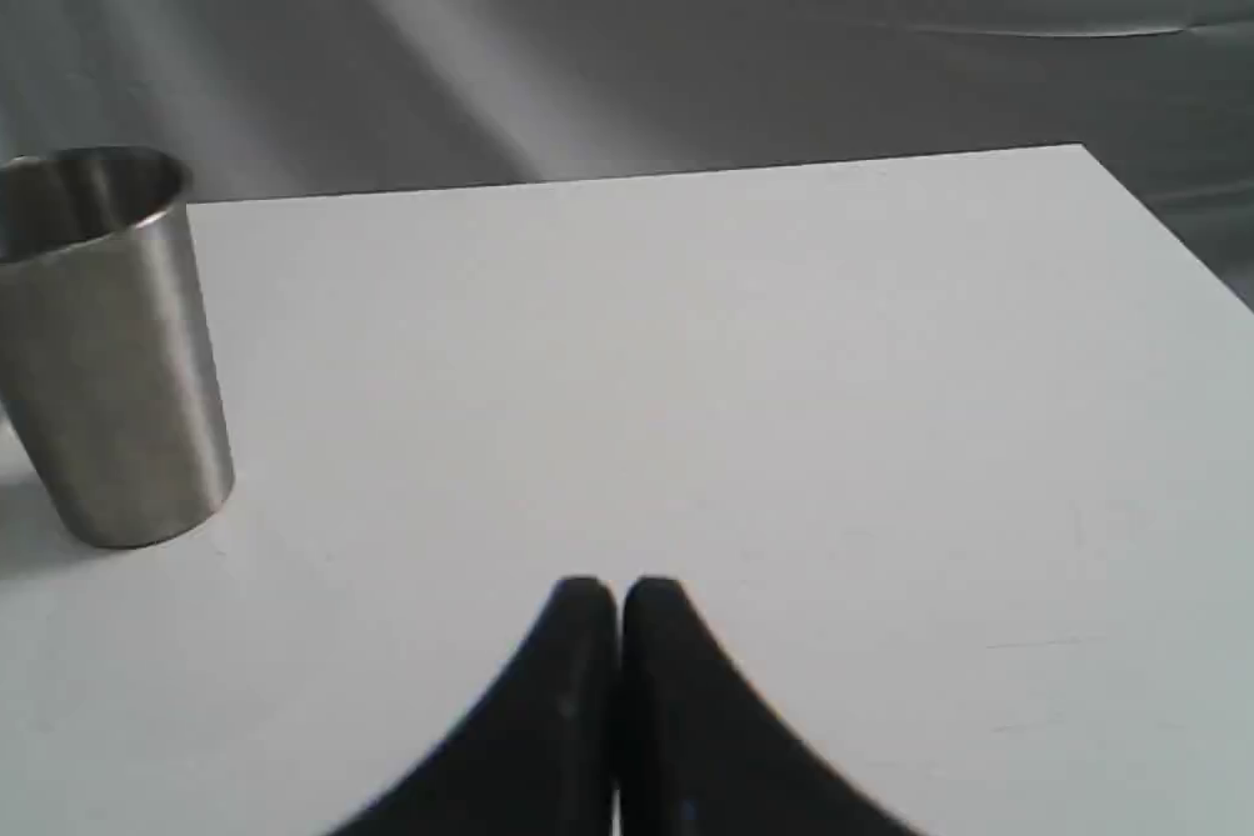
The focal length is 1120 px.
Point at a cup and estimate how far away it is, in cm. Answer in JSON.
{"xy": [14, 216], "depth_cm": 38.9}
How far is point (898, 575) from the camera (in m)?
0.394
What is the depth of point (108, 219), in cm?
40.3
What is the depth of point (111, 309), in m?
0.358
